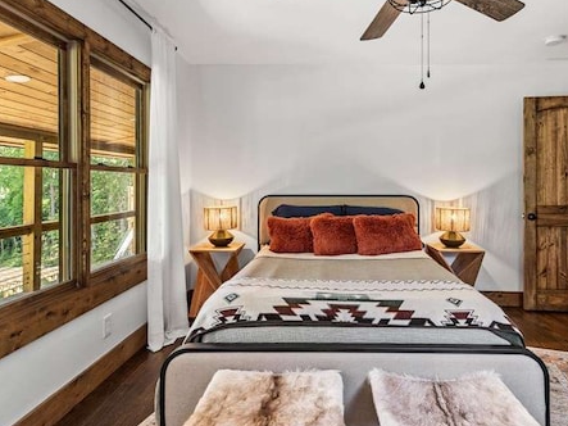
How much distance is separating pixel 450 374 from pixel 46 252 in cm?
224

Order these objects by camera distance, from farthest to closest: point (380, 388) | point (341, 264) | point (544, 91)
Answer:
point (544, 91) → point (341, 264) → point (380, 388)

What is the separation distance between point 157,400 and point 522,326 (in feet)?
10.2

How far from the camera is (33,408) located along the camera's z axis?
2059mm

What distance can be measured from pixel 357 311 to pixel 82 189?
181 centimetres

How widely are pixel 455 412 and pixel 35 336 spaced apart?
197 centimetres

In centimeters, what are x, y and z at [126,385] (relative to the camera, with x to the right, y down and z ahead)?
(-98, 109, 258)

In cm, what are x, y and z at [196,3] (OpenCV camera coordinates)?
(-61, -149, 268)

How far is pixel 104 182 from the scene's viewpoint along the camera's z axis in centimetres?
284

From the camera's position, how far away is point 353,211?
383cm

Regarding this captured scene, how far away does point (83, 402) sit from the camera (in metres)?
2.39

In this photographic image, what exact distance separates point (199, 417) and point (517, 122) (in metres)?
4.00

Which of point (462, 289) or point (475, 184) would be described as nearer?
point (462, 289)

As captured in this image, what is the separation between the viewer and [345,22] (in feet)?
9.51

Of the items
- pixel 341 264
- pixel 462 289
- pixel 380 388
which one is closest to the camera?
pixel 380 388

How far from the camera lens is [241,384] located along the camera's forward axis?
152 cm

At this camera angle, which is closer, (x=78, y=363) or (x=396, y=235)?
(x=78, y=363)

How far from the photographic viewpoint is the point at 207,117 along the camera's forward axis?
4.18 meters

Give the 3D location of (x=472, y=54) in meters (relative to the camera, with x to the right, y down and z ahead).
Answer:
(1.86, -1.56, 3.50)

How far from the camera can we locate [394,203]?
388 centimetres

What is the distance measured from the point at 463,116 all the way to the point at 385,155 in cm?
93

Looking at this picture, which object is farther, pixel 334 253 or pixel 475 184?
pixel 475 184

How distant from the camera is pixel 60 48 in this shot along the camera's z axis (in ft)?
7.66
